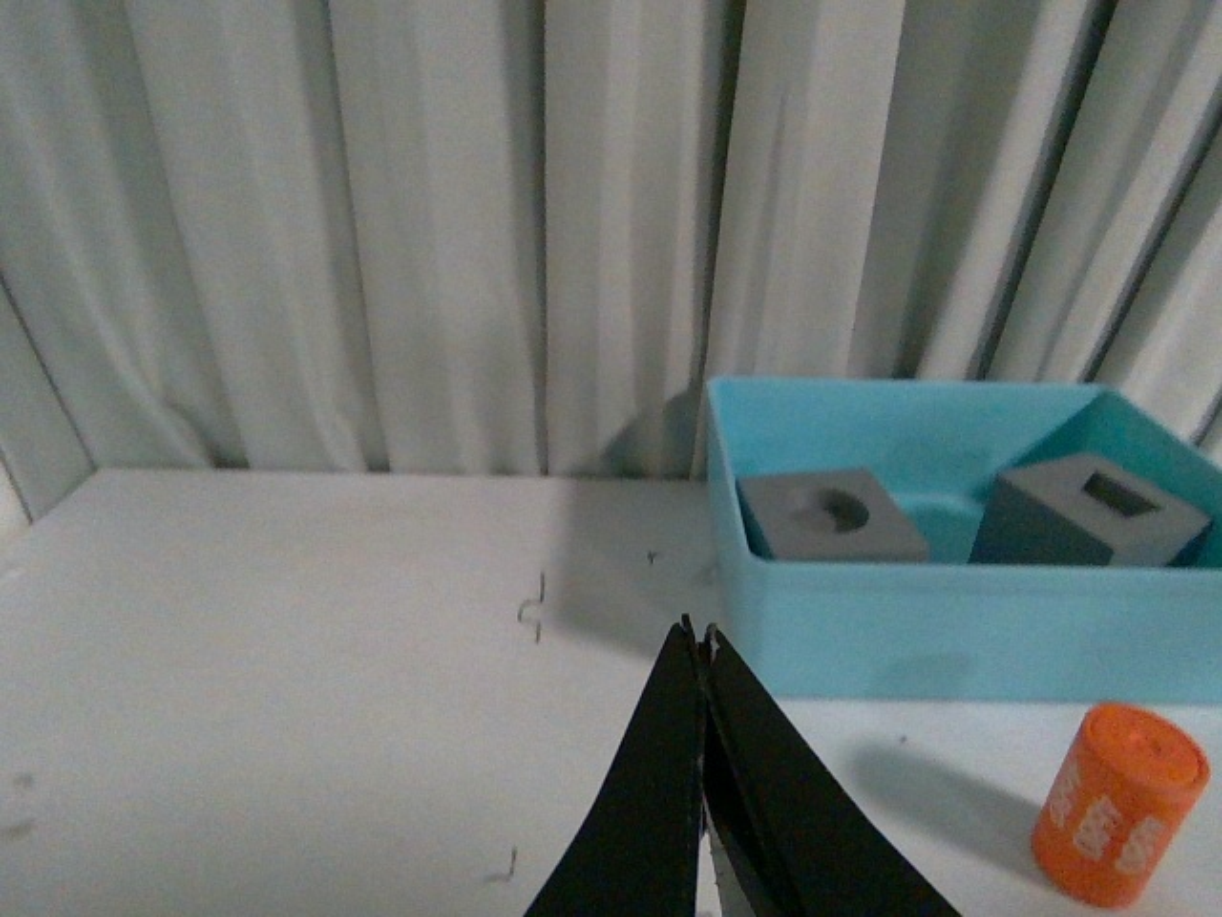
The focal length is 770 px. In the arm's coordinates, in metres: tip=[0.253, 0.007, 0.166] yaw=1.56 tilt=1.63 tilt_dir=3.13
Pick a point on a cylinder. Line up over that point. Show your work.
Cylinder: at (1121, 805)
Spot straight below the gripper: below the picture
Offset right in the picture ≈ 0.211 m
Offset up in the picture ≈ 0.134 m
Picture right, in the arm's axes = (cos(yaw), sin(yaw)) = (cos(1.56), sin(1.56)) = (0.011, 1.000)
Picture up, in the arm's axes = (-sin(yaw), cos(yaw)) = (-1.000, 0.011)
Move = offset right × picture right + offset up × picture up = 0.211 × (0.011, 1.000) + 0.134 × (-1.000, 0.011) = (-0.132, 0.212) m
Target = tip + move = (0.253, 0.007) + (-0.132, 0.212) = (0.121, 0.219) m
Length of the move = √((-0.132)² + 0.212²) = 0.250 m
Already lined up (within 0.02 m)? 0.250 ≥ 0.02, so no
